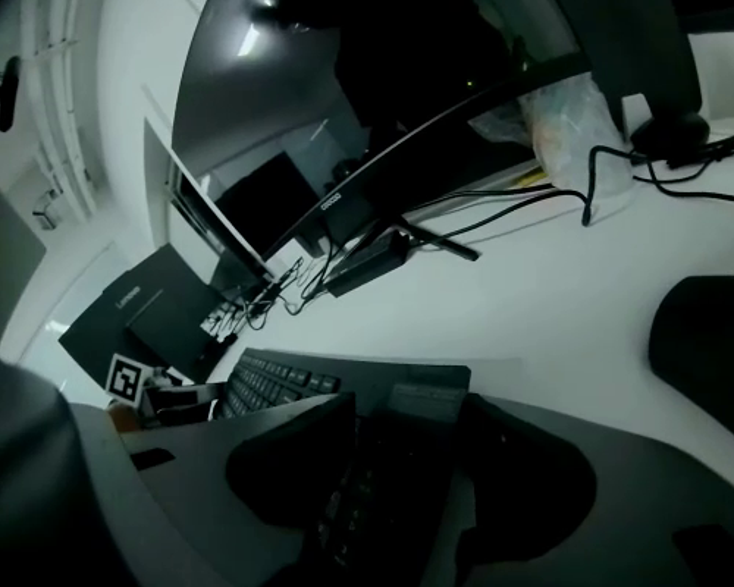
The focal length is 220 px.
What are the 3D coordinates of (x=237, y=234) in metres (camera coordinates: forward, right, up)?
(0.882, -0.554, 0.245)

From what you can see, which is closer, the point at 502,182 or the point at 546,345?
the point at 546,345

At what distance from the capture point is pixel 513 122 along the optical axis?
168 mm

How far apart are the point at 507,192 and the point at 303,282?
497 mm

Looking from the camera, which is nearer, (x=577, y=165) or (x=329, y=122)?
(x=577, y=165)

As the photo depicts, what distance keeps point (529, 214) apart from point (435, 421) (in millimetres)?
200

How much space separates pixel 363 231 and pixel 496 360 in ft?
1.240

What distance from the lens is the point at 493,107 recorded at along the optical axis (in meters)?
0.128

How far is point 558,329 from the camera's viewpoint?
94mm

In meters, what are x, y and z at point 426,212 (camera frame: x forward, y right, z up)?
(0.343, 0.096, 0.135)

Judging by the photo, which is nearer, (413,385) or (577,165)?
(413,385)

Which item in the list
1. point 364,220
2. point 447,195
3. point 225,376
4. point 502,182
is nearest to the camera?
point 502,182

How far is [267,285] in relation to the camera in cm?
80.7

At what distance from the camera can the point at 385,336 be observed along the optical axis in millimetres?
197

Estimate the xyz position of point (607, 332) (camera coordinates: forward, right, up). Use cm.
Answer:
(7.1, 11.8, -2.1)

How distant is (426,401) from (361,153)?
0.793ft

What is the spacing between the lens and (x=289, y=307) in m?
0.491

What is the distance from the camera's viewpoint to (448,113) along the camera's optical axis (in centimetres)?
15.0

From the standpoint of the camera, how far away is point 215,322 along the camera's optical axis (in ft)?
4.674

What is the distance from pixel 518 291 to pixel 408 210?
27.7 cm

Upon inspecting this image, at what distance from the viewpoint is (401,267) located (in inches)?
10.51

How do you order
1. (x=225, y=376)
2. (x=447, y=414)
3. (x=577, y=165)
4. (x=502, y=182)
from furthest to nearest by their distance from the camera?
(x=225, y=376), (x=502, y=182), (x=577, y=165), (x=447, y=414)

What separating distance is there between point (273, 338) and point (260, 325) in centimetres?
20.0
